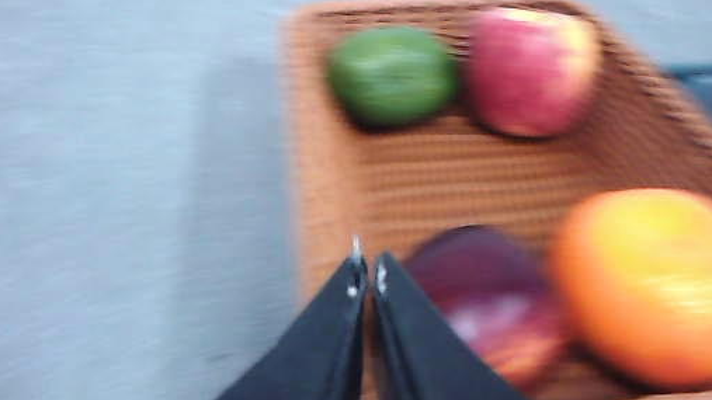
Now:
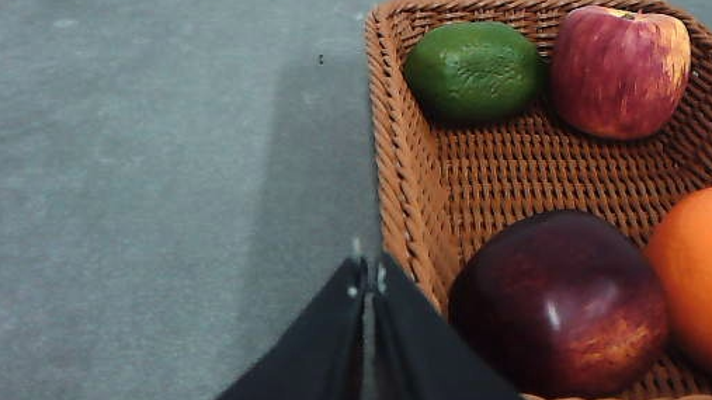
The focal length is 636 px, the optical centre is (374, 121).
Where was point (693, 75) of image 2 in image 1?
[596, 73]
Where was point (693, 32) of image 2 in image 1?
[597, 30]
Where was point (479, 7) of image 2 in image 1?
[396, 8]
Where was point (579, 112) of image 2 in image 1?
[492, 113]
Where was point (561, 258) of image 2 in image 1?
[467, 278]
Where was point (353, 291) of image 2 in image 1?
on the gripper
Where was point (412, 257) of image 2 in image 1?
hidden
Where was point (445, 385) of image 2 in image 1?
on the gripper
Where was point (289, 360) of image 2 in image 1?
on the gripper
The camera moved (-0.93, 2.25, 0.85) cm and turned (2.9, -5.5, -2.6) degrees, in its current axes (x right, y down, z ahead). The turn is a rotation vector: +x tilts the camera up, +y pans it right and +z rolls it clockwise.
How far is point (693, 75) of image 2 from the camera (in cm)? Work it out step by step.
In image 1: (596, 73)
Lens distortion: small
Corrected for the turn = (596, 73) rotated by (-2.9, 5.5, 2.6) degrees = (668, 116)
Shift in y = 116 - 75 = 41 px
Pixels from centre = 116 - 121 = -5 px
Depth = (focal length * move down - pixels from centre * move ahead) / shift = (636 * 2.25 - (-5) * 0.85) / 41 = (1431 - (-4.25)) / 41 = 1435.25 / 41 = 35.0 cm
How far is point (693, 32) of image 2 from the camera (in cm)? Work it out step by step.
In image 1: (597, 30)
Lens distortion: small
Corrected for the turn = (597, 30) rotated by (-2.9, 5.5, 2.6) degrees = (670, 72)
Shift in y = 72 - 32 = 40 px
Pixels from centre = 72 - 121 = -49 px
Depth = (focal length * move down - pixels from centre * move ahead) / shift = (636 * 2.25 - (-49) * 0.85) / 40 = (1431 - (-41.65)) / 40 = 1472.65 / 40 = 36.8 cm
